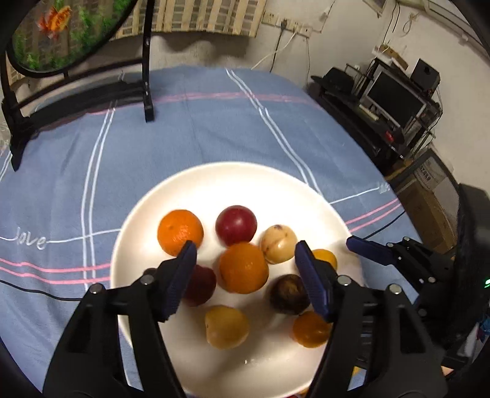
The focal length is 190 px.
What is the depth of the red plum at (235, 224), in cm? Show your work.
True span ≈ 4.0 cm
Edges: (215, 229), (256, 220)
Apparent span = sqrt((256 - 215)^2 + (229 - 220)^2) = 42 px
Depth = focal length * true span / apparent span = 190 * 4.0 / 42 = 18.1 cm
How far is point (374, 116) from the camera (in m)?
0.83
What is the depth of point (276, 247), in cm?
17.4
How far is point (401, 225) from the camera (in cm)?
27.0
